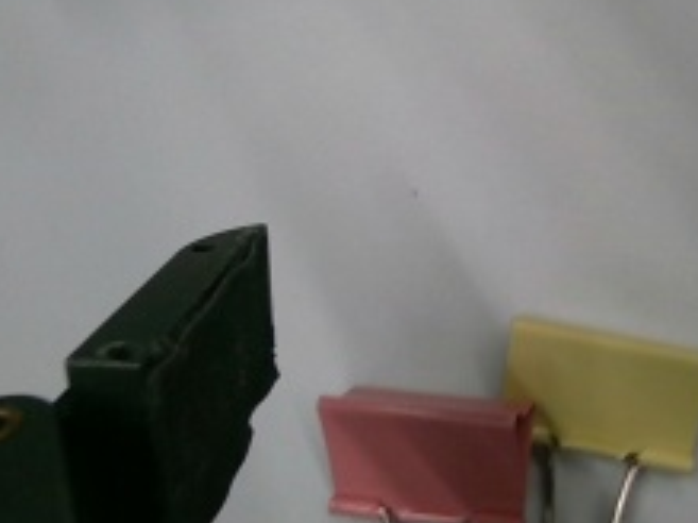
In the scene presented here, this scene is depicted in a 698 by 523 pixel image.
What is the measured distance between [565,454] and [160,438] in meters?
0.107

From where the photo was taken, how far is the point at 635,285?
159 mm

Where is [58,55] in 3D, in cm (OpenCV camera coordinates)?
(-8.9, -6.4, 22.5)

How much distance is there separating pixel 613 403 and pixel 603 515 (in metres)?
0.025

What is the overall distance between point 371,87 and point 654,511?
0.129 meters

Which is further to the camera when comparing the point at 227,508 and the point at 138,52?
the point at 138,52

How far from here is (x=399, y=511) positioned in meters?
0.149

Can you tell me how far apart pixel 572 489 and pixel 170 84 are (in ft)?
0.514

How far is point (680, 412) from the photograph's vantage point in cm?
13.8

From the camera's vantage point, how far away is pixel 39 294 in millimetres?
198

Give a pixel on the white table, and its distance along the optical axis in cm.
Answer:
(438, 74), 19.1 cm

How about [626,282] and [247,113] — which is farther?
[247,113]

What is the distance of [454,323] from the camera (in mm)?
167

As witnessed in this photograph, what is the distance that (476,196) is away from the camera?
0.176 meters

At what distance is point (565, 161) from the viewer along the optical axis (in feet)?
0.568

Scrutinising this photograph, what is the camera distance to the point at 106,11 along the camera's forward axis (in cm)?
22.7

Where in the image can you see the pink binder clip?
(428, 460)

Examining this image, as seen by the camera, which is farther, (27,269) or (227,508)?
(27,269)

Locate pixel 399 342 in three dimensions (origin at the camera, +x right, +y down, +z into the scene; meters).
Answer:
(0.013, 0.019, 0.169)
